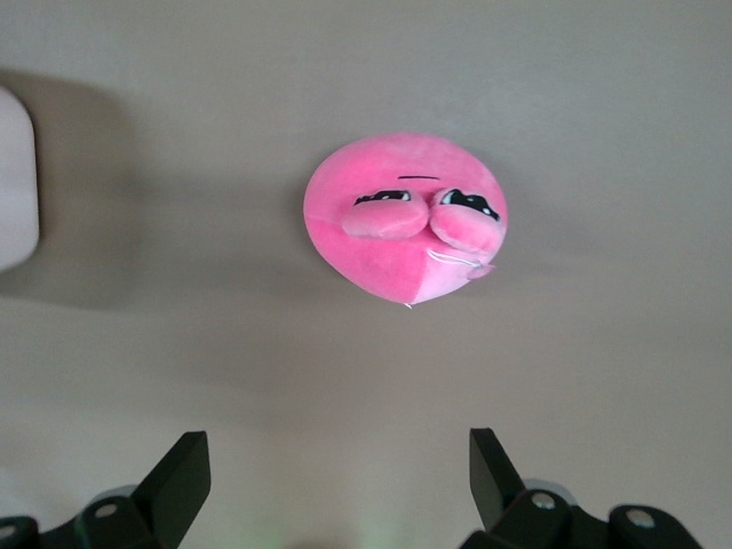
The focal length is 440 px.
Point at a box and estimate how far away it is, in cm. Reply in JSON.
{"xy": [14, 176], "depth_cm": 44.7}
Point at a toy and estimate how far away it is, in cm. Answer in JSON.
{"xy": [403, 216], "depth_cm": 29.8}
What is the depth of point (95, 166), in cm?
48.5
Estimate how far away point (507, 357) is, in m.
0.525
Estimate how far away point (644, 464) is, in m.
0.555
